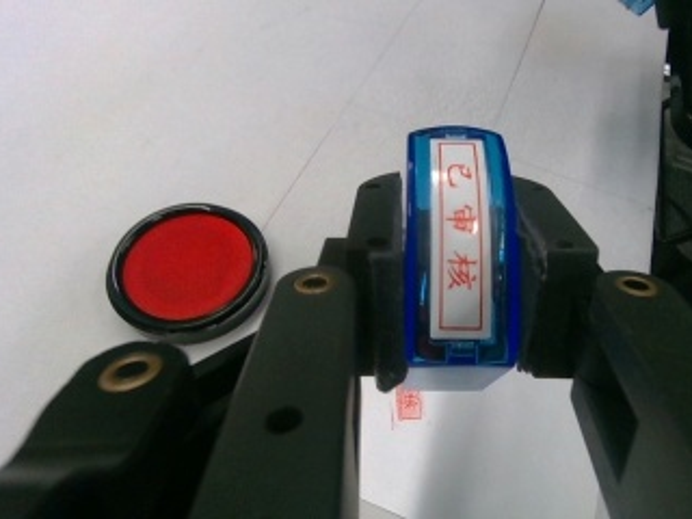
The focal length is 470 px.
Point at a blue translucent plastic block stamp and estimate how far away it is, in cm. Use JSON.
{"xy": [459, 221], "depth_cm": 9.6}
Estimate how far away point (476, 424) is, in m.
0.200
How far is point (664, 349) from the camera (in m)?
0.064
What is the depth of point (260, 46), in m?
0.319
